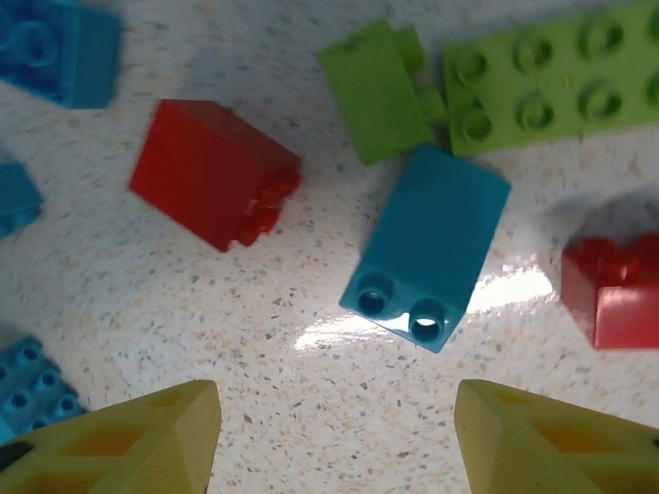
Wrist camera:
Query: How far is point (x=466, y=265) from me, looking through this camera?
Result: Approx. 11 centimetres.
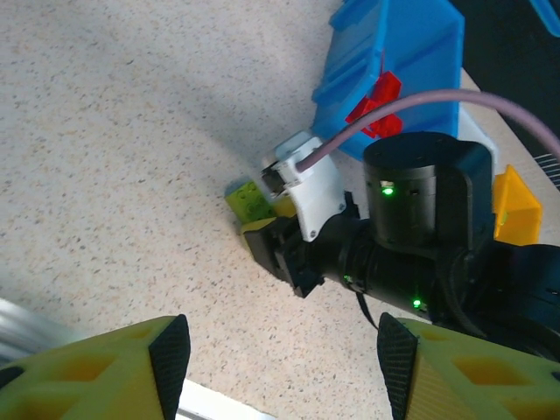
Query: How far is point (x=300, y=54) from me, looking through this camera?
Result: Approx. 45 centimetres.
